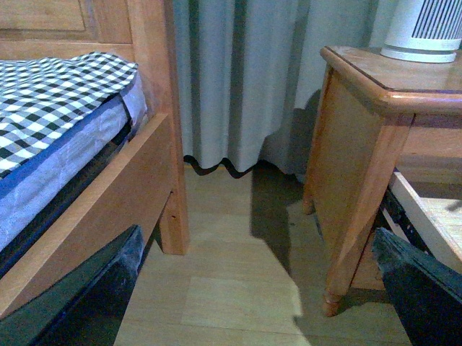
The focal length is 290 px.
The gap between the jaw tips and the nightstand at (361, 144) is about 40.8 centimetres.
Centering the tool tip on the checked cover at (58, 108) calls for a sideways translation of 19.1 centimetres to the left.
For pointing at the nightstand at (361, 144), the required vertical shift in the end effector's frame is down.
